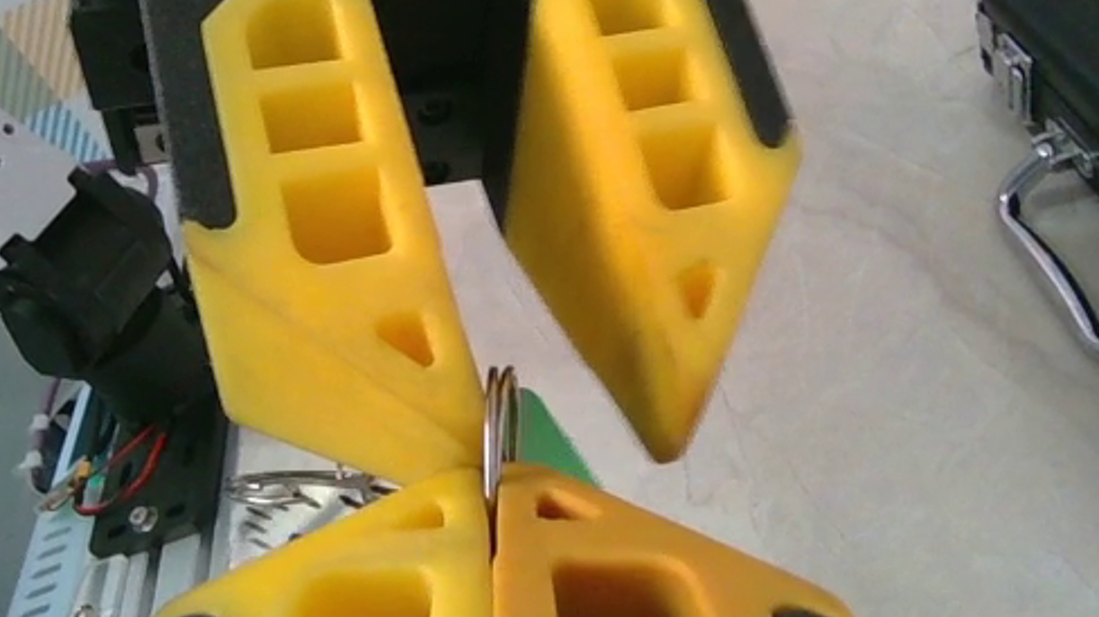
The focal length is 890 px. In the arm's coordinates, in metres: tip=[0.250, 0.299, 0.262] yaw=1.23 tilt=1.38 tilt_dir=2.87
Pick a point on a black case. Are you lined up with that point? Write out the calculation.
Black case: pixel (1091, 23)
Going straight down, the gripper lands at: (492, 519)
Offset right in the image ≈ 0.215 m
Offset up in the image ≈ 0.288 m
Image right, in the arm's axes = (cos(yaw), sin(yaw)) = (cos(1.23), sin(1.23)) = (0.334, 0.942)
Image up, in the arm's axes = (-sin(yaw), cos(yaw)) = (-0.942, 0.334)
Move = offset right × image right + offset up × image up = 0.215 × (0.334, 0.942) + 0.288 × (-0.942, 0.334) = (-0.199, 0.299) m
Target = tip + move = (0.250, 0.299) + (-0.199, 0.299) = (0.051, 0.598) m
Distance to move = √((-0.199)² + 0.299²) = 0.359 m
Lined up (within 0.02 m)? 0.359 ≥ 0.02, so no
